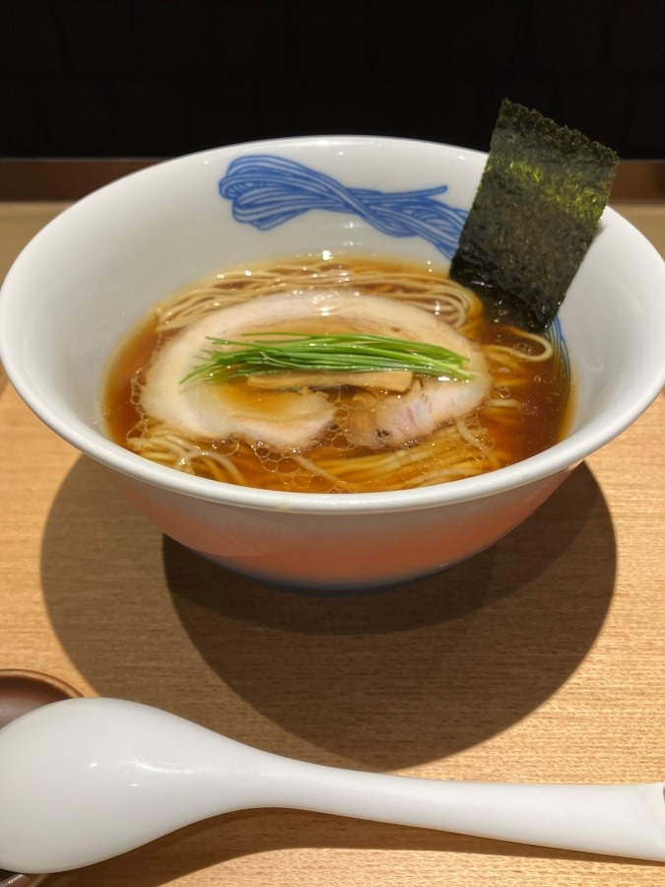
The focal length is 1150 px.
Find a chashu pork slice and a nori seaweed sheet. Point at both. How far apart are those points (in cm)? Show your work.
Chashu pork slice: at (308, 403), depth: about 35.0 cm
Nori seaweed sheet: at (533, 213), depth: about 35.6 cm
Difference in the image plane: about 9.1 cm
Depth difference = 35.6 - 35.0 = 0.6 cm
Distance = sqrt(difference in the image plane^2 + depth difference^2) = sqrt(9.1^2 + 0.6^2) = 9.1 cm
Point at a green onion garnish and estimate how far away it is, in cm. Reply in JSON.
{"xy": [324, 356], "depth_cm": 35.4}
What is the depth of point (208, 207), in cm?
37.8
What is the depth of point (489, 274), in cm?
38.5
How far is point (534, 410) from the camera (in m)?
0.345
